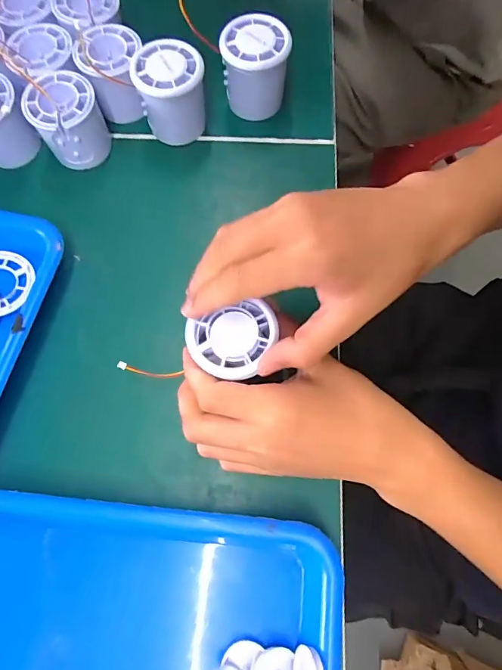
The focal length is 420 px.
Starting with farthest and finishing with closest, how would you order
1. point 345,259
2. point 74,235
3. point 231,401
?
point 74,235, point 231,401, point 345,259

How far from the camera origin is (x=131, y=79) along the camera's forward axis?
32.9cm

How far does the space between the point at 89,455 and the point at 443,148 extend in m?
0.82

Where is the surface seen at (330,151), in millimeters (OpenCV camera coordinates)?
(71, -163, 376)

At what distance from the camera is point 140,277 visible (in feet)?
1.16

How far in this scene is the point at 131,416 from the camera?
32.3cm

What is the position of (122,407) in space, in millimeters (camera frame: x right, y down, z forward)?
(-99, 56, 325)

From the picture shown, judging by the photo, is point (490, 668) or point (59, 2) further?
point (490, 668)

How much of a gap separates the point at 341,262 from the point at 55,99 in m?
0.28

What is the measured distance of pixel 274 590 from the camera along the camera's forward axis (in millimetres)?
277

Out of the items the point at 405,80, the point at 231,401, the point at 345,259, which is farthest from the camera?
the point at 405,80

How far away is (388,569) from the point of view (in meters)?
0.45

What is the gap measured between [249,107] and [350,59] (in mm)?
372

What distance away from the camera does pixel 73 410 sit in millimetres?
321

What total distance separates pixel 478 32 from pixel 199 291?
55.1cm

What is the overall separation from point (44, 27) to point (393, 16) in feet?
1.71

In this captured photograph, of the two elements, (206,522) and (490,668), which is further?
(490,668)

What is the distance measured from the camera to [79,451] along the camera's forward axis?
312mm

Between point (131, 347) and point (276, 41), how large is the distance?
0.885 feet

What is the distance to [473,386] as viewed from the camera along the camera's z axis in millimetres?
397

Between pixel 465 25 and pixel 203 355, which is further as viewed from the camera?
pixel 465 25

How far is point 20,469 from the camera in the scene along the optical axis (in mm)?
299

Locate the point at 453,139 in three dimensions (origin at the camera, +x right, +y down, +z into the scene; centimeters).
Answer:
(38.0, -36.6, 79.0)
